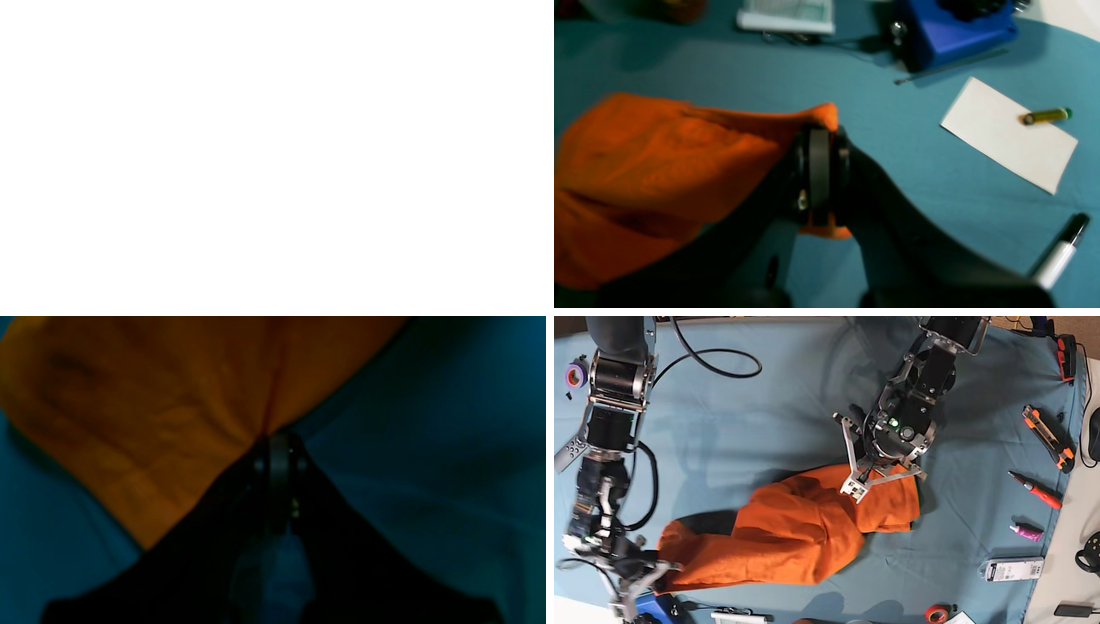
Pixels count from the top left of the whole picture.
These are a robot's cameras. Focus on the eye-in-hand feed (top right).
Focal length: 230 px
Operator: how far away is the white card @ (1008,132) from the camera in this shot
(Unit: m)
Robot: 0.269
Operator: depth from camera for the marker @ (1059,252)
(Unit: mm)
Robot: 229
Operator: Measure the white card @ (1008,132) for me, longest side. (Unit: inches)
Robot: 5.5
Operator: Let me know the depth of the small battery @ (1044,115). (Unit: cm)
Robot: 26.1
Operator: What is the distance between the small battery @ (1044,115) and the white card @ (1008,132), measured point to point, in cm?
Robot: 4.2
